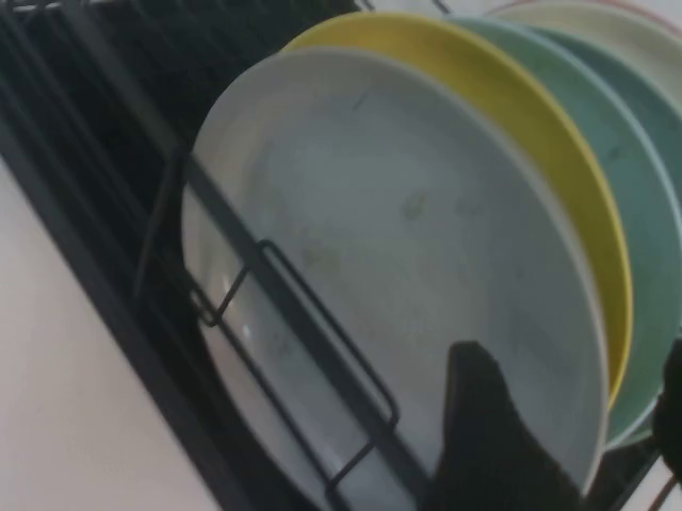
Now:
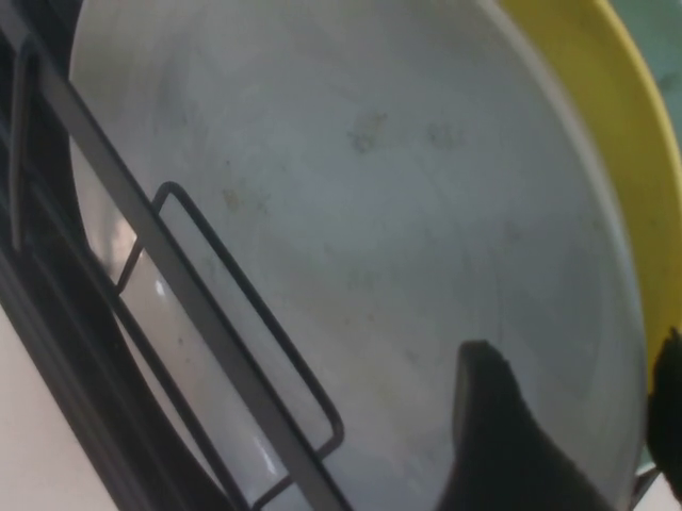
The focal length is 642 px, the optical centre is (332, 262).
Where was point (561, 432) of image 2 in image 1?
[555, 400]
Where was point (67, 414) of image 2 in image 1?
[173, 425]
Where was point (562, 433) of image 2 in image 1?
[556, 400]
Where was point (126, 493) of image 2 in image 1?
[224, 484]
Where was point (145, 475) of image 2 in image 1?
[240, 468]
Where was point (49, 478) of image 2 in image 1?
[162, 476]
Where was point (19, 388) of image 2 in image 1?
[133, 406]
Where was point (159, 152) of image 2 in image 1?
[248, 218]
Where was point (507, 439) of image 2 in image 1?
on the gripper
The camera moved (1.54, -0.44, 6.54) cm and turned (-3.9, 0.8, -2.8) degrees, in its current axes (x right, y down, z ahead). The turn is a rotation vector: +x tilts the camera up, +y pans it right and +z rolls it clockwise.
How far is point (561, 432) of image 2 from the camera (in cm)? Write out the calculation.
Same point in image 1: (555, 400)
Lens distortion: small
With the camera's turn undone = (555, 400) rotated by (3.9, -0.8, 2.8) degrees = (536, 365)
Shift in y = 365 − 432 = -67 px
Pixels from centre = 365 − 262 = 103 px
Depth = (focal length × move down − pixels from centre × move ahead) ÷ shift = (642 × (-0.44) − 103 × 6.54) ÷ (-67) = (-282.48 − 673.62) ÷ (-67) = -956.1 ÷ (-67) = 14.3 cm
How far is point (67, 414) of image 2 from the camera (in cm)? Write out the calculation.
Same point in image 1: (173, 425)
Lens distortion: small
With the camera's turn undone = (173, 425) rotated by (3.9, -0.8, 2.8) degrees = (159, 372)
Shift in x = 159 − 67 = 92 px
Pixels from centre = 159 − 332 = -173 px
Depth = (focal length × move right − pixels from centre × move ahead) ÷ shift = (642 × 1.54 − (-173) × 6.54) ÷ 92 = (988.68 − (-1131.42)) ÷ 92 = 2120.1 ÷ 92 = 23.0 cm
